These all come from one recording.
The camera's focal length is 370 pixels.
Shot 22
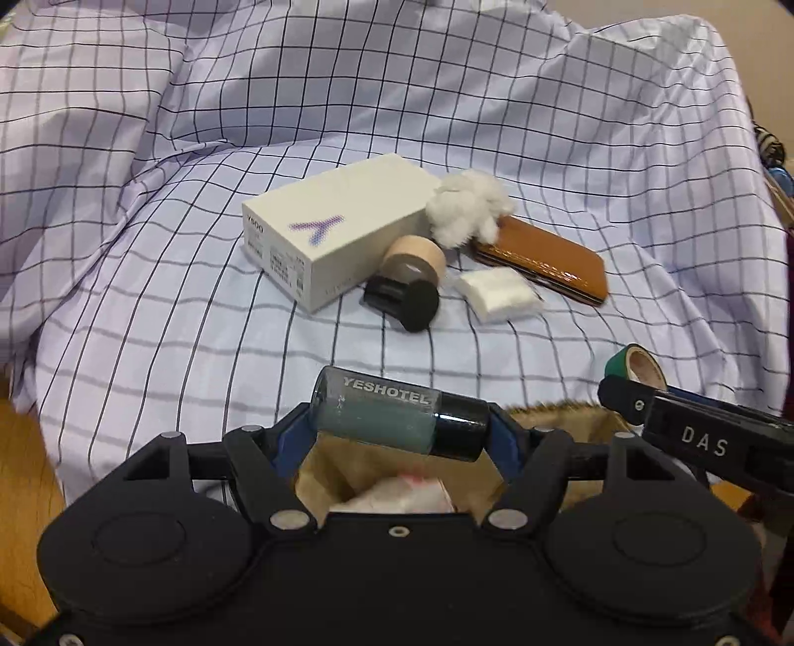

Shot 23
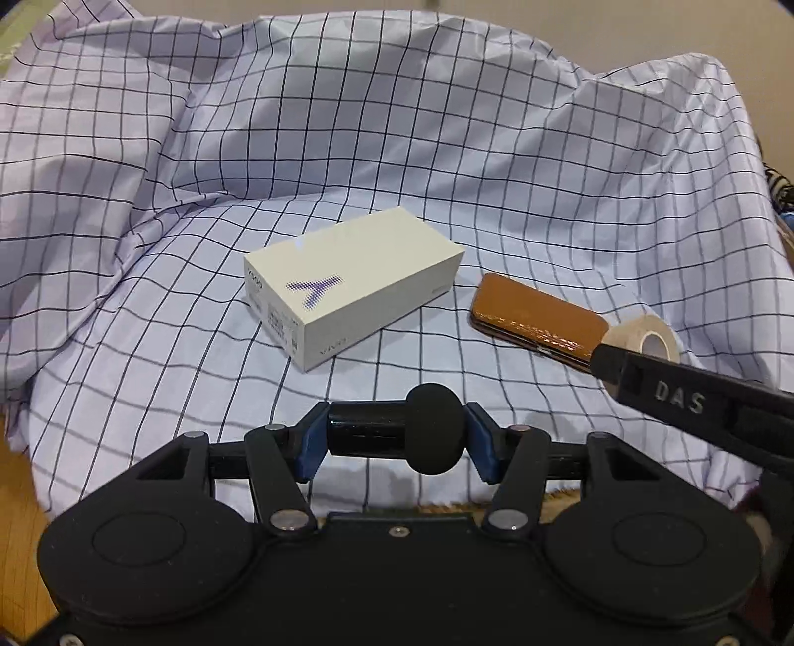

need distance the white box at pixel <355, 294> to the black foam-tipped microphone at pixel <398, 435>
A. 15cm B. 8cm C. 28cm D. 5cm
A.
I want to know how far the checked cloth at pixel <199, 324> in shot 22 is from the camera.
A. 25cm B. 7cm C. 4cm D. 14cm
A.
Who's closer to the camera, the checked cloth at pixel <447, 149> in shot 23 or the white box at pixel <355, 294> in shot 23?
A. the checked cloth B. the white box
B.
